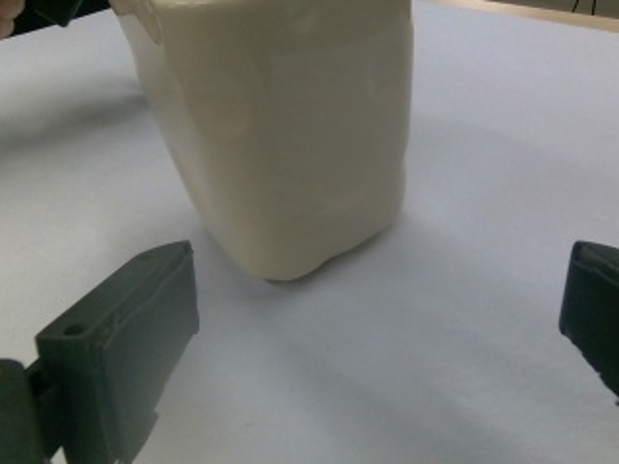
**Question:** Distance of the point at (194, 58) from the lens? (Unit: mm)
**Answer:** 108

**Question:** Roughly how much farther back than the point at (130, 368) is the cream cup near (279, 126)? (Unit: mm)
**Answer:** 54

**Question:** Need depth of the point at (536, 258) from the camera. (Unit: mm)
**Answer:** 168

